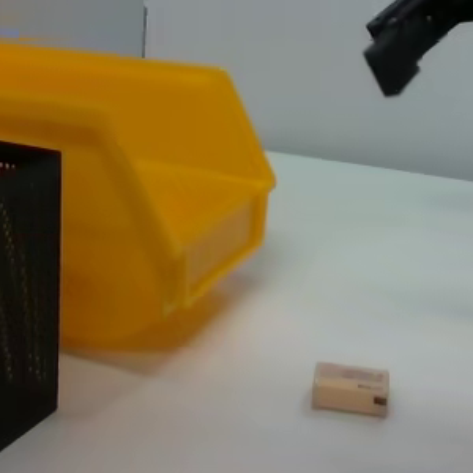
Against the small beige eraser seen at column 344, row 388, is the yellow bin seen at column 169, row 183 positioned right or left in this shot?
Left.
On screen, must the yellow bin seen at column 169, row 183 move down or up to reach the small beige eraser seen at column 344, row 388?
Down.
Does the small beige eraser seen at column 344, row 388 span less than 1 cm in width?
No.
